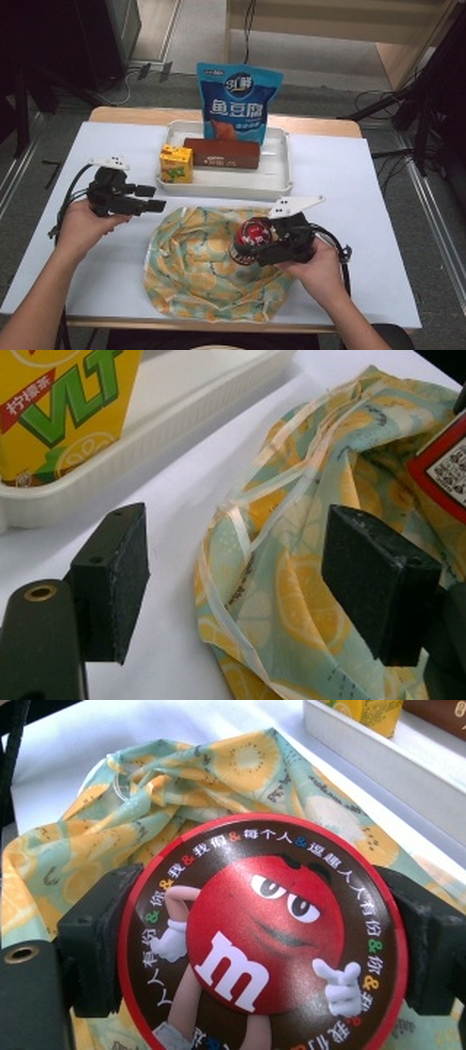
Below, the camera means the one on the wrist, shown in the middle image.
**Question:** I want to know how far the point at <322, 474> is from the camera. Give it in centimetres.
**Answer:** 17.7 centimetres

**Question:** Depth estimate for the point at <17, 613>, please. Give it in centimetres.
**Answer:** 5.9 centimetres

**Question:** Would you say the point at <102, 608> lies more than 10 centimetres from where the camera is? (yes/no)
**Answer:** No

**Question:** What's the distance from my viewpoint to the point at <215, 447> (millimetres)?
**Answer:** 248 millimetres

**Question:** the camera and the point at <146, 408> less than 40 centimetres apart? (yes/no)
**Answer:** Yes

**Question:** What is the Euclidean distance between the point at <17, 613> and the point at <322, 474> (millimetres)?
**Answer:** 150 millimetres

